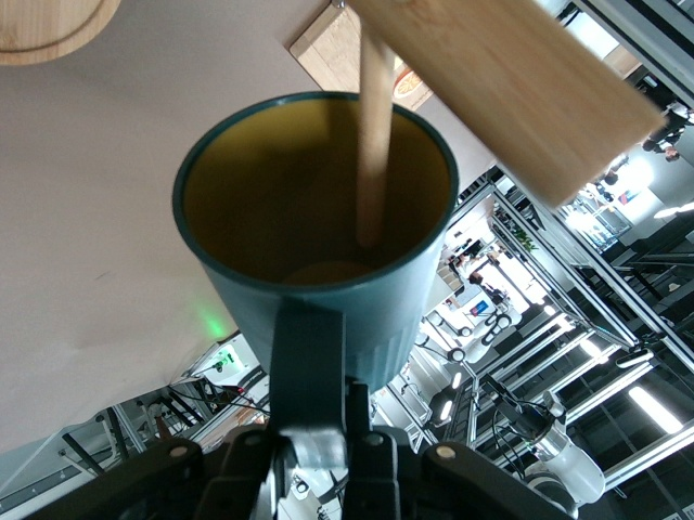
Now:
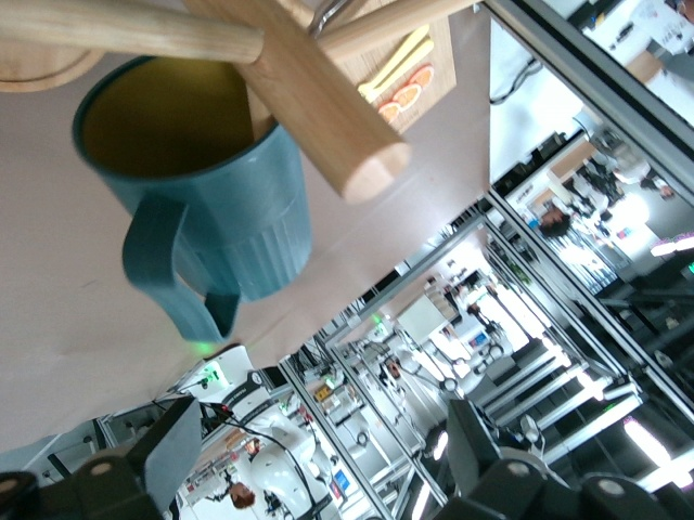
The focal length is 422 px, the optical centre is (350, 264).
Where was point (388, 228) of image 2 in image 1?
hidden
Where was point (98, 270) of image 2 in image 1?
[111, 261]
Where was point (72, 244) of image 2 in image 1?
[83, 235]
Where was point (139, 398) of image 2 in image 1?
[154, 384]
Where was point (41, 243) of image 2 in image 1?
[51, 236]
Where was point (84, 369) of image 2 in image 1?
[99, 362]
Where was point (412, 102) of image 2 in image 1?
hidden
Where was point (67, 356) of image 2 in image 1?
[82, 351]
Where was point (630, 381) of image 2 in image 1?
[646, 350]
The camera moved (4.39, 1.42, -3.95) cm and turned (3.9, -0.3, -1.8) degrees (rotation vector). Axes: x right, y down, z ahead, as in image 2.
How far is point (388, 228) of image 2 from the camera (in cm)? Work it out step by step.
Match in image 1: hidden, so can't triangulate
Depth by eye ~ 125.8 cm
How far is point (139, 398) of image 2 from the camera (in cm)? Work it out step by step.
Match in image 1: (154, 384)
Lens distortion: small
Corrected for the turn = (154, 384) rotated by (-3.9, 0.3, 1.8) degrees = (148, 409)
Parallax in y = 409 - 398 = 11 px
Pixels from centre = 409 - 264 = 145 px
Depth = (focal length * move down - pixels from centre * move ahead) / parallax = (422 * 1.42 - 145 * (-3.95)) / 11 = (599.24 - (-572.75)) / 11 = 1171.99 / 11 = 106.5 cm
